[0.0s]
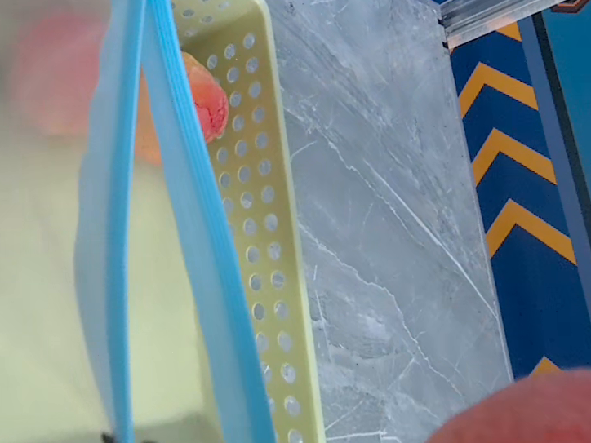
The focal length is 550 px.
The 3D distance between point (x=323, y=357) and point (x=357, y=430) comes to 2.3 inches.
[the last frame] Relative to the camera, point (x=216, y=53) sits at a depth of 13.5 inches.
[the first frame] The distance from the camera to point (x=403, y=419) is 19.8 inches.
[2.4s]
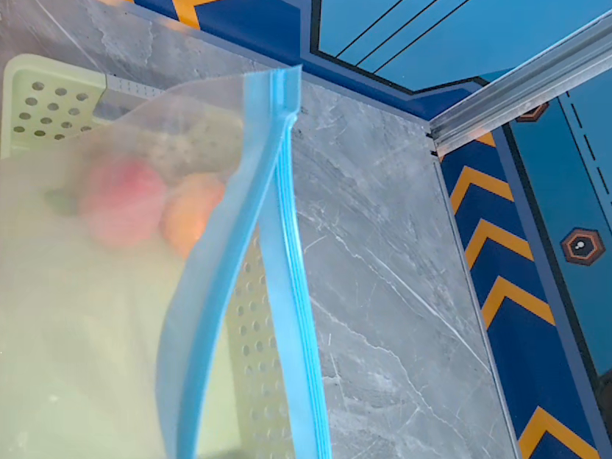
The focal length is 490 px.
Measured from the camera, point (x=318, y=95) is 24.8 inches away.
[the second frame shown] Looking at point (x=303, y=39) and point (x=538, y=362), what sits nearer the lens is point (x=303, y=39).
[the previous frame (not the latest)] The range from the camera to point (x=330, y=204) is 19.0 inches.
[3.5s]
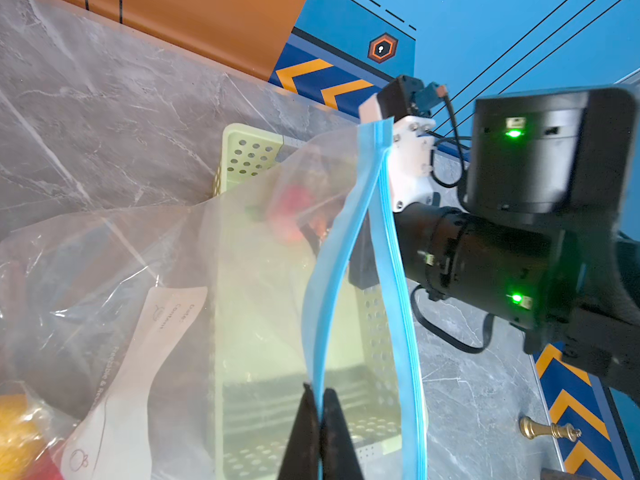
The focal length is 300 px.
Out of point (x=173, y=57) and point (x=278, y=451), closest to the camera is point (x=278, y=451).
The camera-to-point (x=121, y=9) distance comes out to 14.8 inches.
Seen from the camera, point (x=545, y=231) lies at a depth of 6.2 inches.
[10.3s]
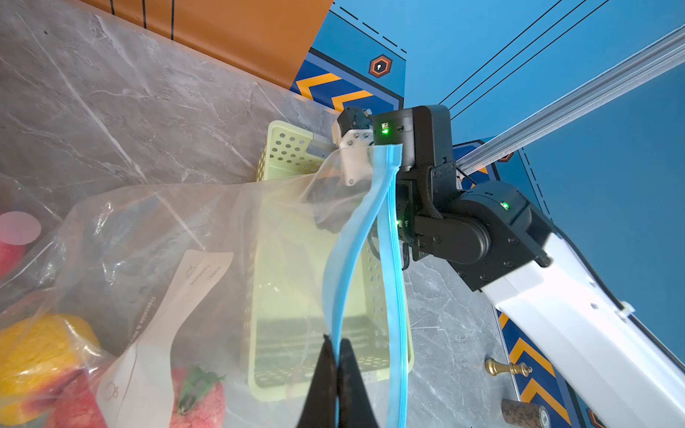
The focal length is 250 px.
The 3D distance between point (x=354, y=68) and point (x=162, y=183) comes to 14.9 inches.
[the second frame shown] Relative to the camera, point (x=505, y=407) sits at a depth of 27.8 inches.
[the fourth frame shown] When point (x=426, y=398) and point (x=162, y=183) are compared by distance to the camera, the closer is point (x=162, y=183).
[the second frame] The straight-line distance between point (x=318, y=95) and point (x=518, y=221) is 13.7 inches.
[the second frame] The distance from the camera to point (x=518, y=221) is 30.9 inches.
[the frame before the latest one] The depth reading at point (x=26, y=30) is 12.3 inches.
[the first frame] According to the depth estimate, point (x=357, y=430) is 17.9 inches from the camera.
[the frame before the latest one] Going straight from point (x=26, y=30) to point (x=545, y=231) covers 19.4 inches.
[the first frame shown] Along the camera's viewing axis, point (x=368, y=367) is 18.9 inches out.
